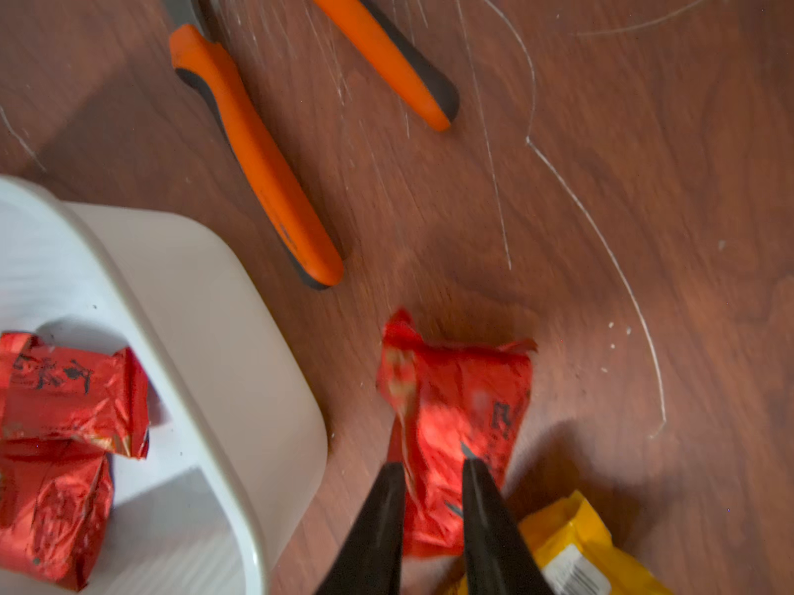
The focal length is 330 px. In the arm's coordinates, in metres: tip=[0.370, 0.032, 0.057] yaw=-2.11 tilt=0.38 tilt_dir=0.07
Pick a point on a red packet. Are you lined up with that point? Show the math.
Red packet: pixel (455, 392)
Spot straight below the gripper: (448, 452)
Error right in the image ~ 0.002 m
Error up in the image ~ 0.019 m
Image right, in the arm's axes = (cos(yaw), sin(yaw)) = (cos(-2.11), sin(-2.11)) = (-0.513, -0.858)
Image up, in the arm's axes = (-sin(yaw), cos(yaw)) = (0.858, -0.513)
Move = error right * image right + error up * image up = 0.002 * (-0.513, -0.858) + 0.019 * (0.858, -0.513) = (0.015, -0.011) m
New position = tip + move = (0.370, 0.032) + (0.015, -0.011) = (0.385, 0.021) m
Length of the move = sqrt(0.015**2 + (-0.011)**2) = 0.019 m
Lined up (within 0.02 m)? 0.019 < 0.02, so yes
